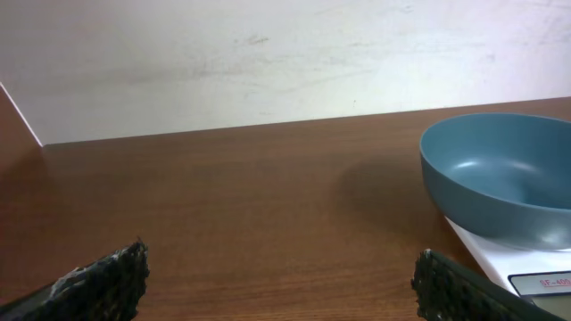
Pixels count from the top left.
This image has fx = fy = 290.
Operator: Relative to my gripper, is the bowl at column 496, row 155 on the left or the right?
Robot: Right.
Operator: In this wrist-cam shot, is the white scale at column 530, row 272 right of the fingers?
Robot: Yes.
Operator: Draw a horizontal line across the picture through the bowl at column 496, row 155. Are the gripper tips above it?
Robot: No.
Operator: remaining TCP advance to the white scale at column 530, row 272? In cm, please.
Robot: Around 10.7 centimetres.
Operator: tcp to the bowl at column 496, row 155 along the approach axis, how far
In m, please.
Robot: Around 0.237 metres.
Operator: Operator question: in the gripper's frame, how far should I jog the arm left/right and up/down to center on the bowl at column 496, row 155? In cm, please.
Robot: Right: 24.8 centimetres and down: 7.1 centimetres.
